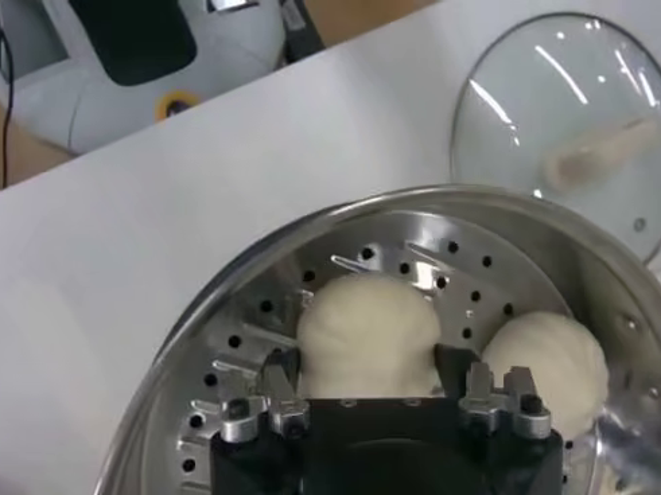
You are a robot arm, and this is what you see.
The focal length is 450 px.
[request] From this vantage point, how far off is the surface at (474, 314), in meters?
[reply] 0.266 m
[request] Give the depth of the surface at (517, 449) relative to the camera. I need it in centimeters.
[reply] 13.8 cm
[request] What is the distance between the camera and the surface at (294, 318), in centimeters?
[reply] 25.2 cm
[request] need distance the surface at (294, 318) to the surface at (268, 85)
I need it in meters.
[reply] 0.229 m
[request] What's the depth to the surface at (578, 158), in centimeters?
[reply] 39.9 cm
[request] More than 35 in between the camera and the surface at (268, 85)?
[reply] no
